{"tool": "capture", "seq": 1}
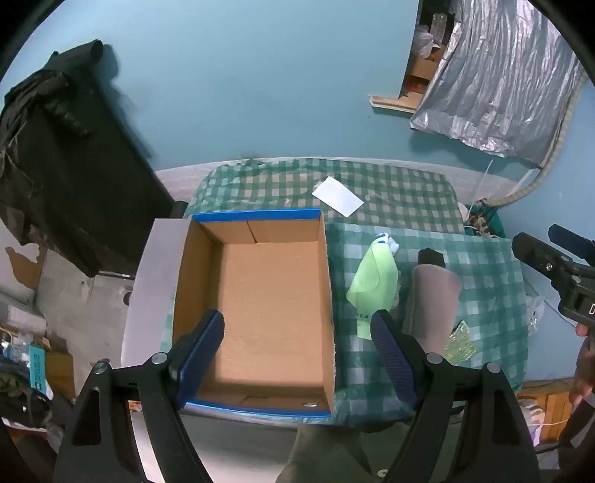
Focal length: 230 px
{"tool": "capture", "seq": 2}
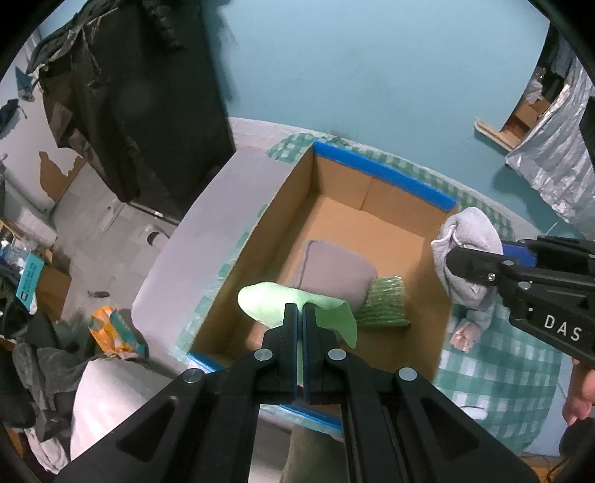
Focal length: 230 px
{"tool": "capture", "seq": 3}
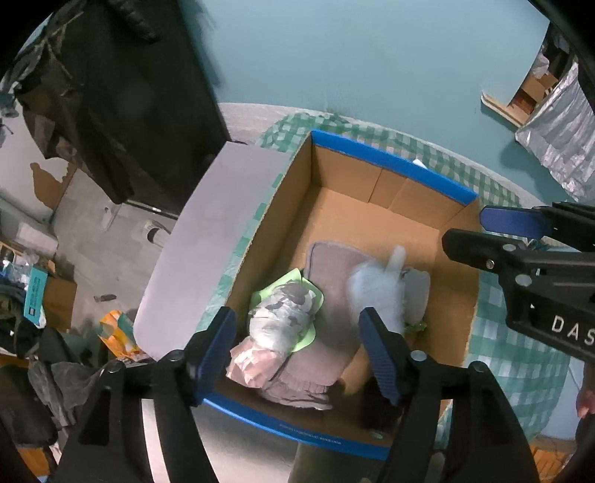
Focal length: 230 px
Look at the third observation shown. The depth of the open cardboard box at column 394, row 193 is 29 centimetres.
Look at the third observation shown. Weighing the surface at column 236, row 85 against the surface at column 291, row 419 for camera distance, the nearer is the surface at column 291, row 419.
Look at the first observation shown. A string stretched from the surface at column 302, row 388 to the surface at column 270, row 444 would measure 65 centimetres.
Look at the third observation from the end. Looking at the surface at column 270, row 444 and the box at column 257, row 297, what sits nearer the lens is the box at column 257, row 297.
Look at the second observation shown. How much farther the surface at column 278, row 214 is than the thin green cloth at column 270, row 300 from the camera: 15 centimetres.
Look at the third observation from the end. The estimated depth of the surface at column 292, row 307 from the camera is 40 centimetres.
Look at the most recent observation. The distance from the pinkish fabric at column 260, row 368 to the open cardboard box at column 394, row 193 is 27 centimetres.
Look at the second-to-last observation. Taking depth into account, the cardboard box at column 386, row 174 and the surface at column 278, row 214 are 16 centimetres apart.
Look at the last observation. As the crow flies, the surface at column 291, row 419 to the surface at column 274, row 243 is 20 centimetres.
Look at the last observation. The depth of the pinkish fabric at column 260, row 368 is 18 centimetres.
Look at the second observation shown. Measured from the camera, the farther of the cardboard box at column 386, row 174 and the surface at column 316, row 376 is the cardboard box at column 386, row 174.
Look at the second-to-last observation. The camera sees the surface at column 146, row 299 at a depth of 30 centimetres.
